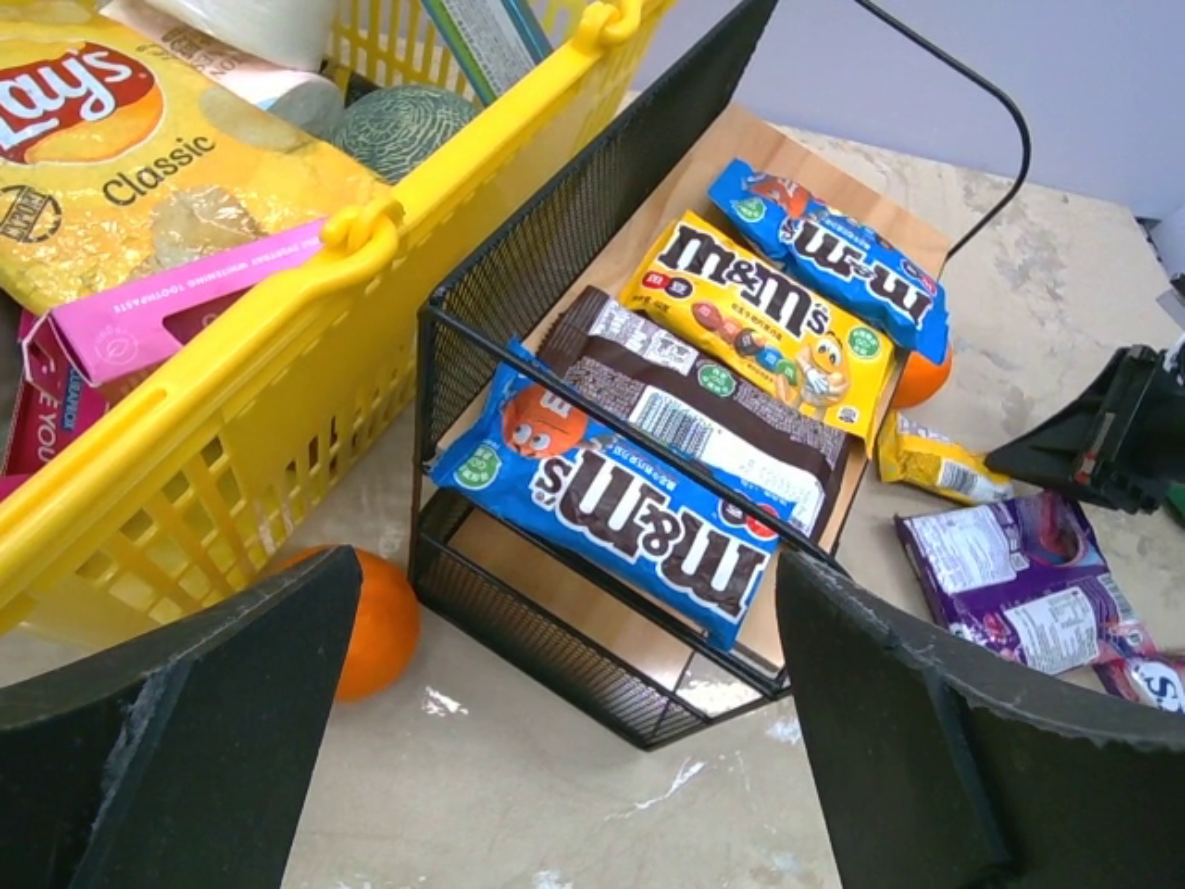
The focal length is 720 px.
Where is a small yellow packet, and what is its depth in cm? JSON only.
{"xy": [919, 458], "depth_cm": 51.8}
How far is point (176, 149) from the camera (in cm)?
32.1
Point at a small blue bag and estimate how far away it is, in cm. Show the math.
Location: (821, 249)
Edge pixels: (717, 181), (947, 326)
Span in pixels = sqrt((947 - 717)^2 + (326 - 181)^2) = 272 px
Physical span ≈ 13.1 cm
Distance from the camera = focal length * physical span / span in pixels = 720 * 13.1 / 272 = 34.7 cm
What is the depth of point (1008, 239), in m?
0.728
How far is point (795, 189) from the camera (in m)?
0.356
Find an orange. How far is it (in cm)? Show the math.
Location: (384, 638)
Edge pixels: (373, 693), (390, 563)
Span in pixels = sqrt((390 - 373)^2 + (693 - 563)^2) = 131 px
Physical span ≈ 6.2 cm
Distance from the camera = focal length * physical span / span in pixels = 720 * 6.2 / 131 = 34.1 cm
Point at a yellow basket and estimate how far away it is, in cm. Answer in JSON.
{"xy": [167, 508], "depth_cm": 21.7}
